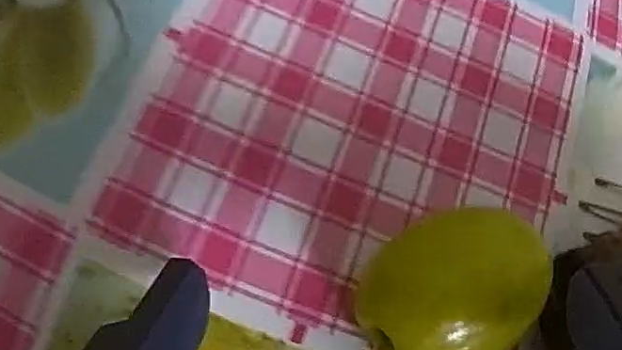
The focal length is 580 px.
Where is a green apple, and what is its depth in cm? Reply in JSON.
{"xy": [454, 293], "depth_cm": 12.0}
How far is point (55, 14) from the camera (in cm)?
15.3
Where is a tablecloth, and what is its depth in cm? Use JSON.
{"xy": [337, 51], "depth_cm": 17.5}
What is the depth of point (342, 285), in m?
0.15
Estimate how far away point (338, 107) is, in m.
0.17
